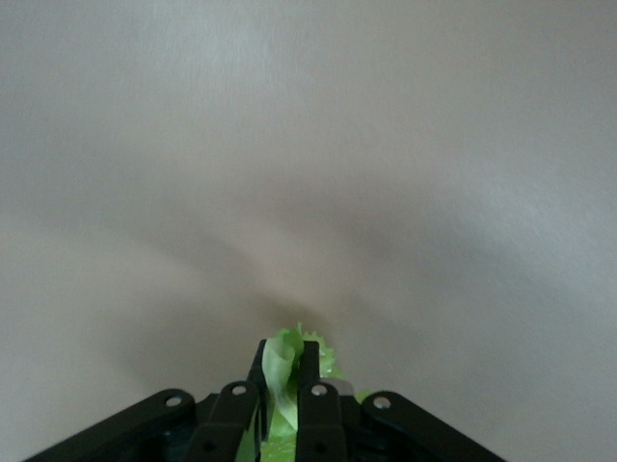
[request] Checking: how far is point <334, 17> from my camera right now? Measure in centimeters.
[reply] Approximately 20.0 cm
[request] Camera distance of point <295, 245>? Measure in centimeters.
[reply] Approximately 23.3 cm
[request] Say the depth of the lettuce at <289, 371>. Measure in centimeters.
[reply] Approximately 13.6 cm
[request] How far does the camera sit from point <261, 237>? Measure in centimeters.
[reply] Approximately 23.2 cm
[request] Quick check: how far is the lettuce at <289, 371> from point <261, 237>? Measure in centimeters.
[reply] Approximately 11.0 cm
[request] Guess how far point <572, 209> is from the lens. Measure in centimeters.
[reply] Approximately 22.8 cm
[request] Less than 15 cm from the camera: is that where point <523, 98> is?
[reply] No
